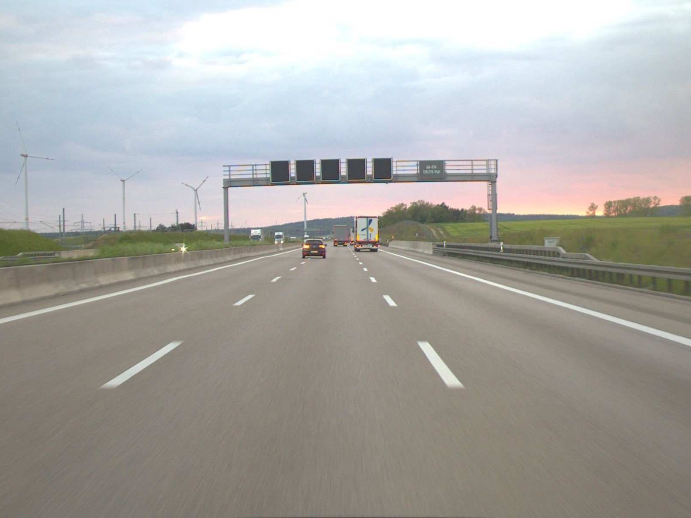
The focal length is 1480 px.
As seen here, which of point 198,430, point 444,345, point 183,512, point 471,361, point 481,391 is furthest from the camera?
point 444,345

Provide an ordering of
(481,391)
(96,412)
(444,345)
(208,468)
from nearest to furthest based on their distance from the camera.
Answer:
1. (208,468)
2. (96,412)
3. (481,391)
4. (444,345)

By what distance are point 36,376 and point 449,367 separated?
186 inches

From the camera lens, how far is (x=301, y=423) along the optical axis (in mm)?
11973

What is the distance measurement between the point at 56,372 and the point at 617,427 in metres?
6.86

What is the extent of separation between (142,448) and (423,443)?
2058 mm

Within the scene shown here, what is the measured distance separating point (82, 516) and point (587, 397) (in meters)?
7.11

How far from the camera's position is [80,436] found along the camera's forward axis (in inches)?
437

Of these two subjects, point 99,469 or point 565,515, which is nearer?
point 565,515

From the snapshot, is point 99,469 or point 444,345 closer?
point 99,469

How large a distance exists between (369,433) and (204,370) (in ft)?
17.9

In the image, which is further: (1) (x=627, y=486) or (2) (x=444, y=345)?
(2) (x=444, y=345)

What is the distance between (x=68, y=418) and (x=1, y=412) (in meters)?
0.66

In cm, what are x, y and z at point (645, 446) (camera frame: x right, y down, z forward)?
(218, 136, 1075)

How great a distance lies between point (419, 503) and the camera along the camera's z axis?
27.9 feet

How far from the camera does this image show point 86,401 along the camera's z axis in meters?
13.5

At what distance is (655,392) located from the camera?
1458 centimetres

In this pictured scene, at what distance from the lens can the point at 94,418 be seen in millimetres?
12240

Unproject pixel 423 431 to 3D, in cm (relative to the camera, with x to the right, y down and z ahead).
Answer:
(61, 133, 1155)

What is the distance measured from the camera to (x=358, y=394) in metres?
14.2

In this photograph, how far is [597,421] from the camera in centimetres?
1223

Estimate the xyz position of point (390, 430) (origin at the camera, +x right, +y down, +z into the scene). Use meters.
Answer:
(0.35, 1.33, 11.55)

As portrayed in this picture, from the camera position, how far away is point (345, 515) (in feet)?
26.5
